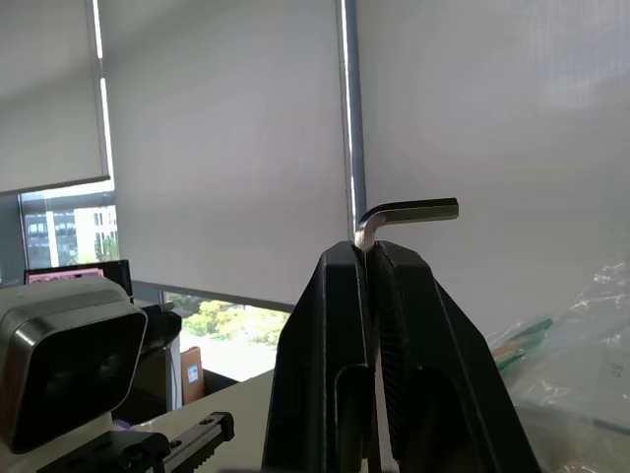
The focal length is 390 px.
[request] What's the z-distance of the key @ (409,211) from the camera?
[A] 1.7 in [B] 3.9 in [C] 5.9 in [D] 2.6 in
[reply] B
[request] i need the depth for point (401,33)
[A] 28.2 in [B] 17.8 in
[reply] A
[request] Which object, point (363,46) or point (96,156), has more distance to the camera?
[A] point (96,156) [B] point (363,46)
[reply] A
